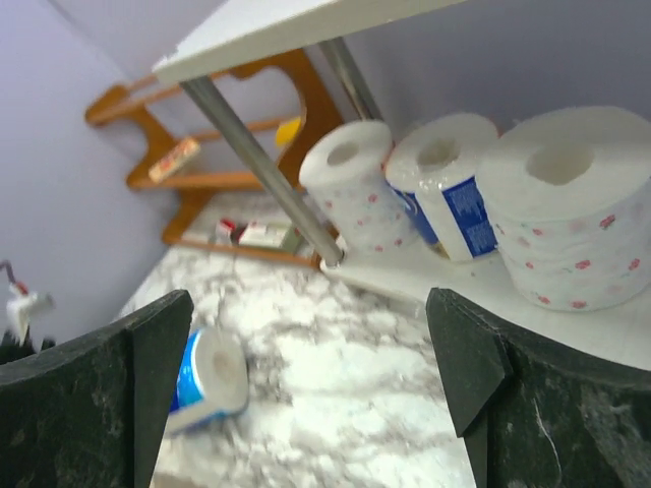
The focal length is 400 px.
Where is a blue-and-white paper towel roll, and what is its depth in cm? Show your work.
Location: (432, 165)
Endpoints: (440, 248), (442, 117)
Size in pixels = sqrt((442 - 440)**2 + (248 - 117)**2) = 131 px
Actual size ~ 12.5 cm
Distance from the camera = focal length * actual size / size in pixels = 400 * 12.5 / 131 = 38.2 cm
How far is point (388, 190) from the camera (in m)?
0.404
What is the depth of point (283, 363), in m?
0.524
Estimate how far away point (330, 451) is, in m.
0.415
